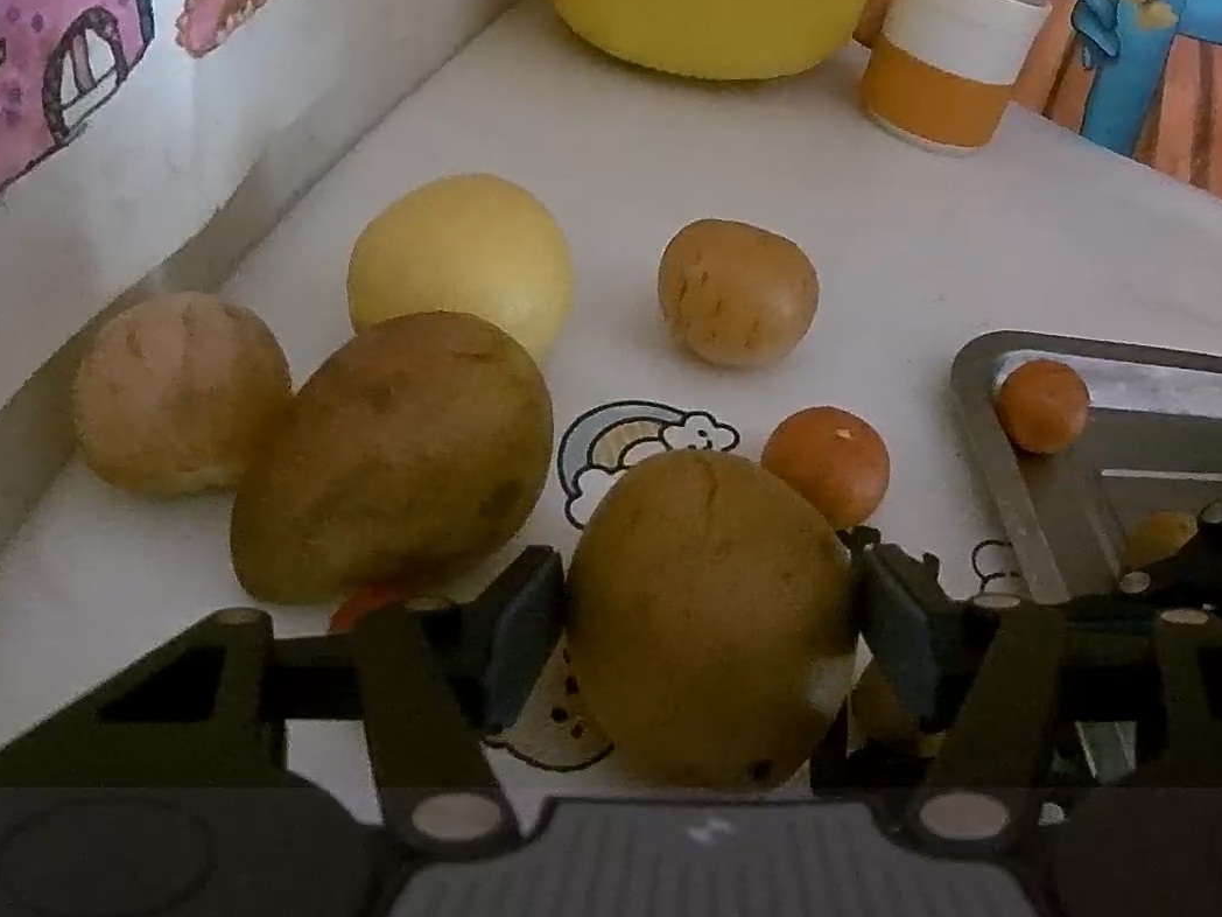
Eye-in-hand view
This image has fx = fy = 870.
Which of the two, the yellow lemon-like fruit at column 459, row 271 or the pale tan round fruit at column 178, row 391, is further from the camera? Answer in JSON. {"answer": "yellow lemon-like fruit"}
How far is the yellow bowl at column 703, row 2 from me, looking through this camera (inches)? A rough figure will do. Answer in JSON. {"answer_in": 14}
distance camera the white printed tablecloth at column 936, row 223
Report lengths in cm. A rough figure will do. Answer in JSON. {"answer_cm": 37}
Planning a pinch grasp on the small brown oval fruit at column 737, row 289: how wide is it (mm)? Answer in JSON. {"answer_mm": 46}
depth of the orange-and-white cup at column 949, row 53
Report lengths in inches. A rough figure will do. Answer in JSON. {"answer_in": 16}
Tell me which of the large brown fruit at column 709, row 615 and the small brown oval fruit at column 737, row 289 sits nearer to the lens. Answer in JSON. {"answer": "large brown fruit"}
